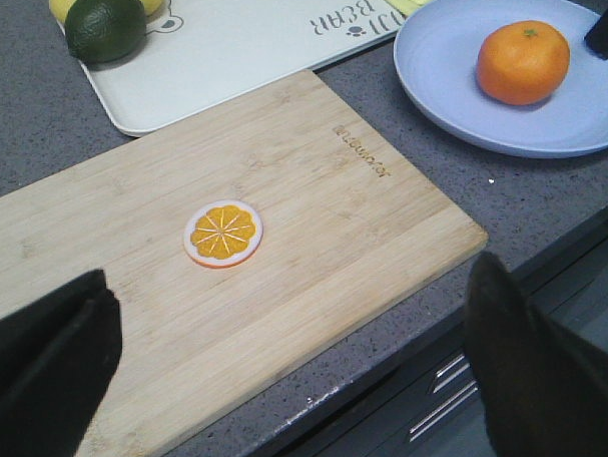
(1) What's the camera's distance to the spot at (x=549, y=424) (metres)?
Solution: 0.077 metres, roughly.
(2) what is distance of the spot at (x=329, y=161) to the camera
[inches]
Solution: Around 15.6 inches.
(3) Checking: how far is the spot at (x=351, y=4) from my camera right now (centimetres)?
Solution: Approximately 55.5 centimetres.
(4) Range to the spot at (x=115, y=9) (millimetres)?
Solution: I'd estimate 474 millimetres.
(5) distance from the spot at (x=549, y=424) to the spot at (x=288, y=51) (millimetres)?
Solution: Best guess: 485 millimetres.
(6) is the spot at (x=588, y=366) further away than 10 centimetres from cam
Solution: No
